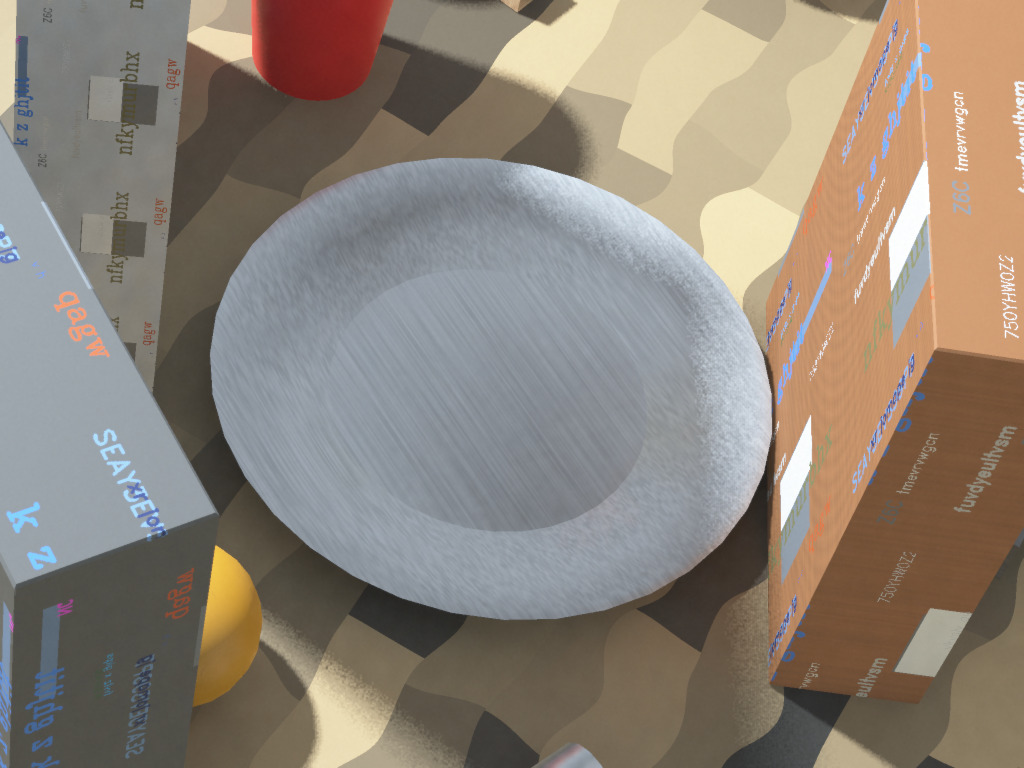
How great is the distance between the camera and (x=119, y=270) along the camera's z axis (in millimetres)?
916

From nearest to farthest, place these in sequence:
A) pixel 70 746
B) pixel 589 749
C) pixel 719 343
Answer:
1. pixel 70 746
2. pixel 589 749
3. pixel 719 343

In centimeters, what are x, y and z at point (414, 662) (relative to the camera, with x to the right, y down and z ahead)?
(-3.5, 10.1, 94.8)

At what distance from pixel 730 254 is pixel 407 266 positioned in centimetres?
13.9

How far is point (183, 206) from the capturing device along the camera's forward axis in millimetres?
1054

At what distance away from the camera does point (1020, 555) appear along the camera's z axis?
1022 millimetres

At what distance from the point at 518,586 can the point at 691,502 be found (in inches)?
3.17

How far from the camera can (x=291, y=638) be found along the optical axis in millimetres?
946

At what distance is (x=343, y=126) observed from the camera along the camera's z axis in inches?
43.06

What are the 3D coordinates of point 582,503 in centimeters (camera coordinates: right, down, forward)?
(2.7, 4.5, 99.7)

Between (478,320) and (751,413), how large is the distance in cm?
11.5

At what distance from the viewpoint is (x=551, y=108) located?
1.119 m

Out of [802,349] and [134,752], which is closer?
[134,752]

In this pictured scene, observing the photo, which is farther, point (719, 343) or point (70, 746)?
point (719, 343)

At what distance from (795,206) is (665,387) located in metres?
0.124

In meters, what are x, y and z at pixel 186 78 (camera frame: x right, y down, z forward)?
(-0.136, -0.128, 1.095)

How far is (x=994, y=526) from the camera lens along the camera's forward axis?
0.877 m

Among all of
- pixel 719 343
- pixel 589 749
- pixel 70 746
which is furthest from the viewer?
pixel 719 343

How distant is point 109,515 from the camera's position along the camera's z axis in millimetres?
626

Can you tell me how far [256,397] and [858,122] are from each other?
24.6cm

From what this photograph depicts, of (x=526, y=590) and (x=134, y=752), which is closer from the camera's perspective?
(x=134, y=752)

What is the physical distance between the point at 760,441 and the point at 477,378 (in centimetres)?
11.3

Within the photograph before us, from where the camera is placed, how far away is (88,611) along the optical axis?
0.637 metres
